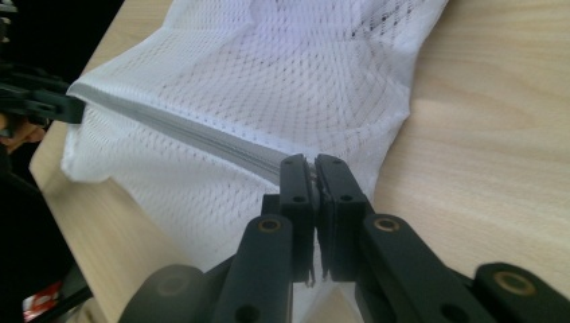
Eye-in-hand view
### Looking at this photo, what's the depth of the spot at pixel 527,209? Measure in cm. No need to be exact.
Depth: 12 centimeters.

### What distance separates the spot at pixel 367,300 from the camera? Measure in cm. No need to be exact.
It's about 7 centimeters away.

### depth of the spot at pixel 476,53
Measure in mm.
The depth is 156 millimeters.

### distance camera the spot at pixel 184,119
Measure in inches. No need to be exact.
Approximately 7 inches.

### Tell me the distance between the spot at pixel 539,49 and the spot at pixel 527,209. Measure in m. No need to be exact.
Straight line: 0.08 meters.

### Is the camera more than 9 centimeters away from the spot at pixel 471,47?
Yep.

